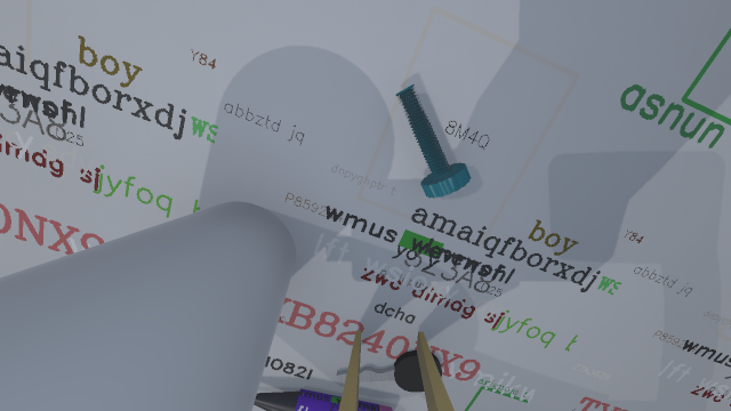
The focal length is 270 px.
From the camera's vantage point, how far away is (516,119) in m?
0.112

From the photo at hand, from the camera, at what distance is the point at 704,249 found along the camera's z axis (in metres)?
0.129

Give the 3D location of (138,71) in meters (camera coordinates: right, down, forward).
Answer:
(-0.091, -0.054, 0.107)

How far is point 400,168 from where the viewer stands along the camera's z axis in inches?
4.65

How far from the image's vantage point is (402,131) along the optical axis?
4.47 inches

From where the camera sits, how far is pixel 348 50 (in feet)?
0.343

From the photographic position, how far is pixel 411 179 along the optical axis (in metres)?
0.120

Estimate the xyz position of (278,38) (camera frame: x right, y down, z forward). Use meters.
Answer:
(-0.034, -0.065, 0.104)

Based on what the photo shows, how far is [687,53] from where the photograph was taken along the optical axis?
0.104 metres

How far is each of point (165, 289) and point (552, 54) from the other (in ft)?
0.481

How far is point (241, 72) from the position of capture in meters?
0.107

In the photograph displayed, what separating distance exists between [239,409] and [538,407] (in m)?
0.184

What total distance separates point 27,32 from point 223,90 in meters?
0.076
